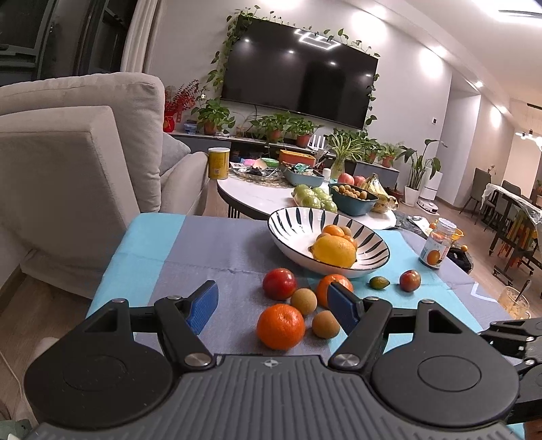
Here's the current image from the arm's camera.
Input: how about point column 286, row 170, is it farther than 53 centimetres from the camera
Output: Yes
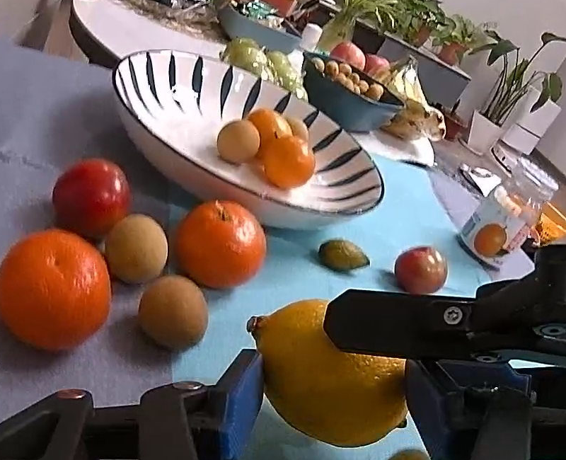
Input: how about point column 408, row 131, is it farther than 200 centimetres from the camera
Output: No
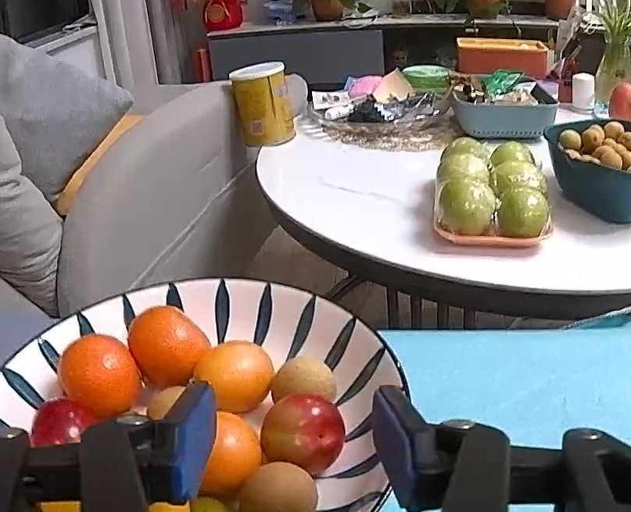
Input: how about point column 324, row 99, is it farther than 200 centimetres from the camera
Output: No
